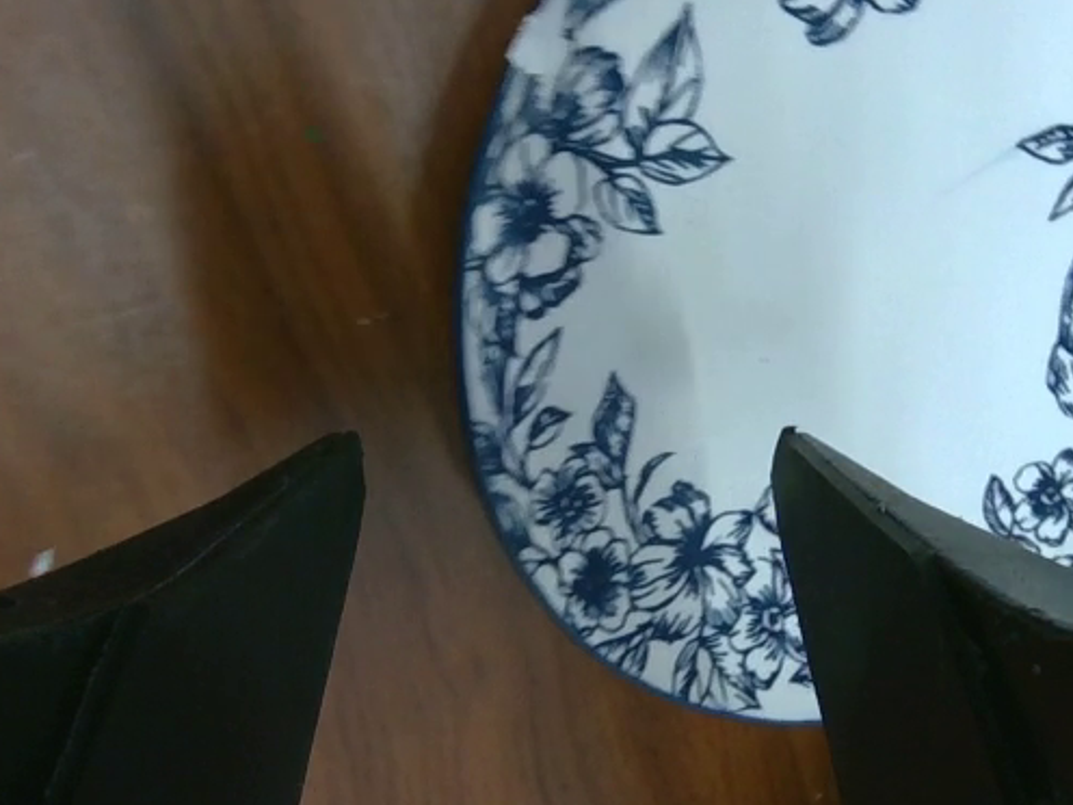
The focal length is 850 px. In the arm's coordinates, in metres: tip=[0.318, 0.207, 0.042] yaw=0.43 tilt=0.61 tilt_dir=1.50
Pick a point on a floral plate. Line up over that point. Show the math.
Floral plate: pixel (866, 148)
Going straight down, the gripper lands at: (542, 417)
Offset right in the image ≈ 0.071 m
Offset up in the image ≈ 0.048 m
Image right, in the arm's axes = (cos(yaw), sin(yaw)) = (cos(0.43), sin(0.43)) = (0.909, 0.417)
Image up, in the arm's axes = (-sin(yaw), cos(yaw)) = (-0.417, 0.909)
Move = offset right × image right + offset up × image up = 0.071 × (0.909, 0.417) + 0.048 × (-0.417, 0.909) = (0.045, 0.073) m
Target = tip + move = (0.318, 0.207) + (0.045, 0.073) = (0.363, 0.280) m
Length of the move = √(0.045² + 0.073²) = 0.086 m
Lined up before the move (within 0.02 m)? 0.086 ≥ 0.02, so no
